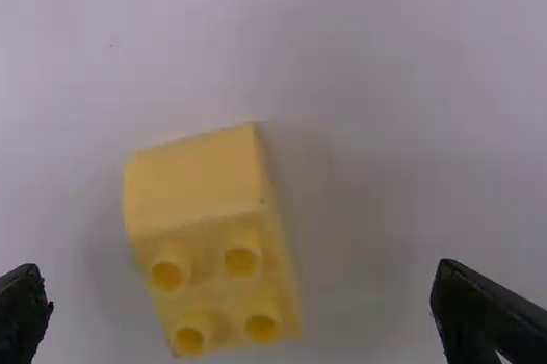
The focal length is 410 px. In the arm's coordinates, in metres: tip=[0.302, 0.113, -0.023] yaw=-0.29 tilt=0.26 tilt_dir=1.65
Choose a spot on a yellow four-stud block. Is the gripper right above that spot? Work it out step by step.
Yellow four-stud block: at (199, 182)
Where the gripper would land: (239, 285)
Error right in the image ~ -0.008 m
Error up in the image ~ 0.025 m
Image right, in the arm's axes = (cos(yaw), sin(yaw)) = (cos(-0.29), sin(-0.29)) = (0.958, -0.286)
Image up, in the arm's axes = (-sin(yaw), cos(yaw)) = (0.286, 0.958)
Move = error right * image right + error up * image up = -0.008 * (0.958, -0.286) + 0.025 * (0.286, 0.958) = (-0.001, 0.026) m
Goal = tip + move = (0.302, 0.113) + (-0.001, 0.026) = (0.301, 0.139) m
Length of the move = sqrt((-0.001)**2 + 0.026**2) = 0.026 m
Lined up (within 0.02 m)? 0.026 >= 0.02, so no
